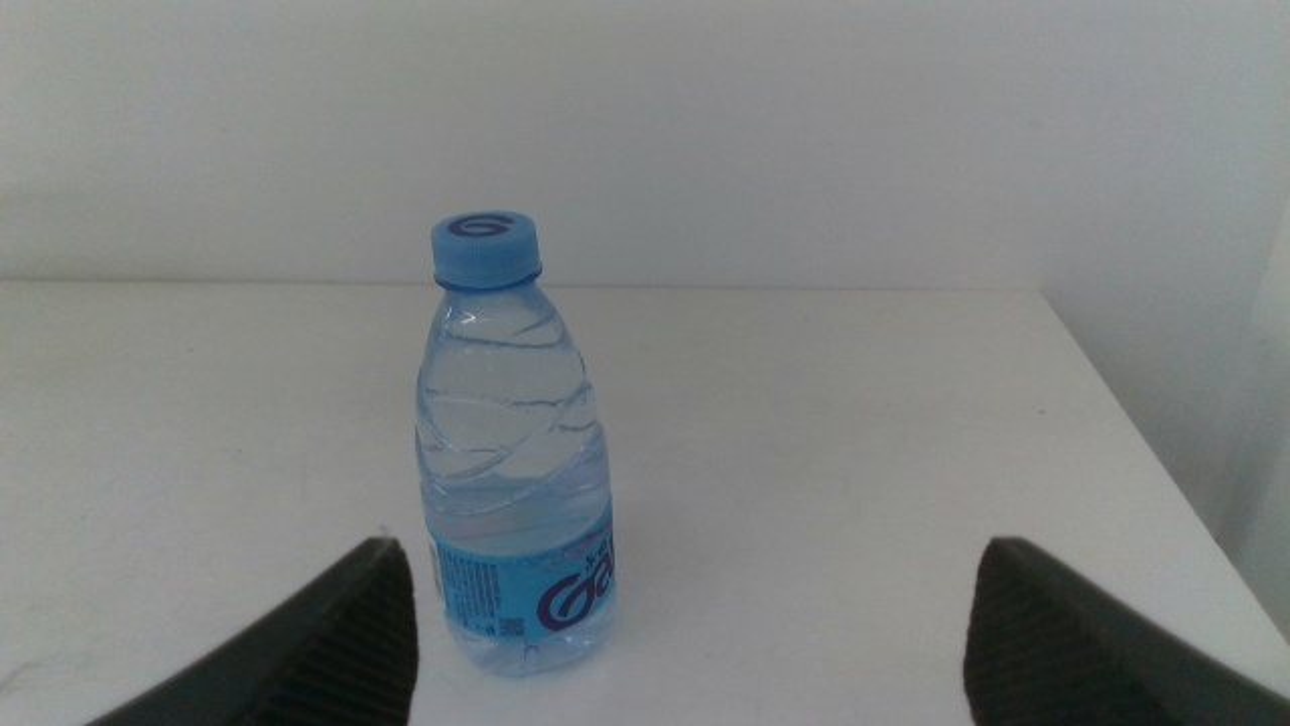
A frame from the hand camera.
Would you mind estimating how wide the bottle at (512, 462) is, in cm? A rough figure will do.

6 cm

